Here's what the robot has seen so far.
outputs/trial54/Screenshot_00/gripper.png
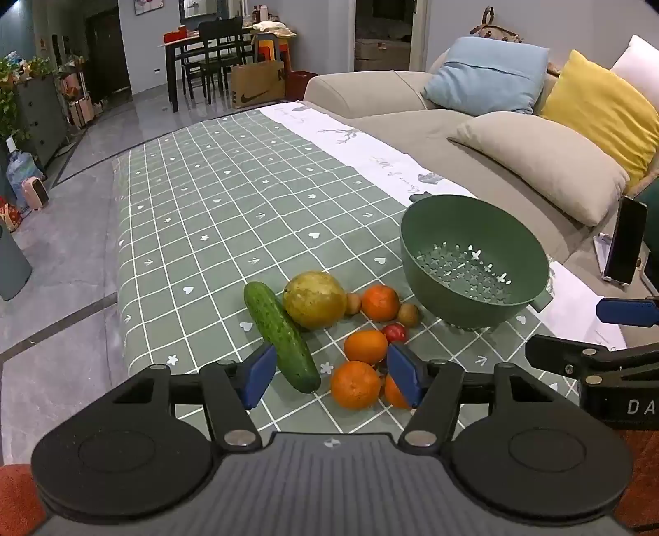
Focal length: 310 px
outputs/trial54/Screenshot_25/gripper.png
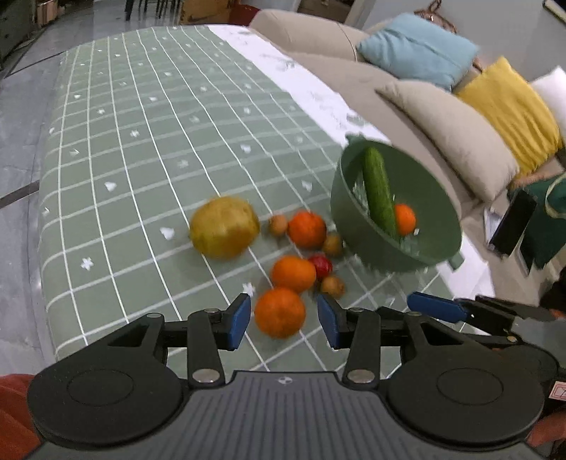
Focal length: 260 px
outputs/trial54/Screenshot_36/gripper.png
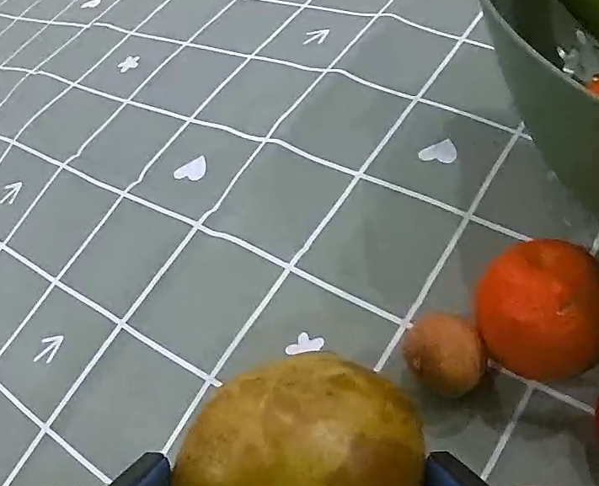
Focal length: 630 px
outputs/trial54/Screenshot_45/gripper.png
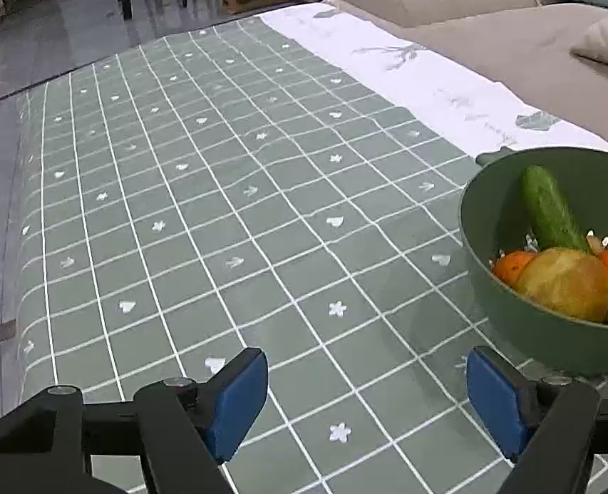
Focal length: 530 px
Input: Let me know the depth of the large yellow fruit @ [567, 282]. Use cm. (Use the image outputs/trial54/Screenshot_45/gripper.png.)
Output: 28.2
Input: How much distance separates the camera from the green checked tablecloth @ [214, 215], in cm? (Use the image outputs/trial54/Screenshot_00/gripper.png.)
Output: 49.4
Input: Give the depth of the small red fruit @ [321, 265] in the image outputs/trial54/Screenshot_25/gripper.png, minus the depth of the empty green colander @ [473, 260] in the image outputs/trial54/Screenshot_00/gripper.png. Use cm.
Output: -14.7
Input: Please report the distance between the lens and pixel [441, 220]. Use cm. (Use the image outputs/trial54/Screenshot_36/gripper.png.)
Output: 22.6
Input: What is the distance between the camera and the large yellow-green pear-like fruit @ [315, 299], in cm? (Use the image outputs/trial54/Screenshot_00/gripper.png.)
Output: 30.3
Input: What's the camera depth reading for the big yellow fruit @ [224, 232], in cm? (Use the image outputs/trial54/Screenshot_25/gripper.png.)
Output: 22.8
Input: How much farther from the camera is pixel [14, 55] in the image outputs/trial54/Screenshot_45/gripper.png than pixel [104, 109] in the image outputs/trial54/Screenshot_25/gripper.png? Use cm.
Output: 241.3
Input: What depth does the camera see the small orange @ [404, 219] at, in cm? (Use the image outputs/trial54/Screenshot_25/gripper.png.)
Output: 34.2
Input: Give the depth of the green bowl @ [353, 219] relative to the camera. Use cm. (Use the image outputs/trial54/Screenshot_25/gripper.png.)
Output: 26.6
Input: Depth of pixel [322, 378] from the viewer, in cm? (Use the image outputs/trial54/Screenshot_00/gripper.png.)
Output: 30.3
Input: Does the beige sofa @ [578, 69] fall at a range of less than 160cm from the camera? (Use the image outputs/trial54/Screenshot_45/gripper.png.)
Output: yes
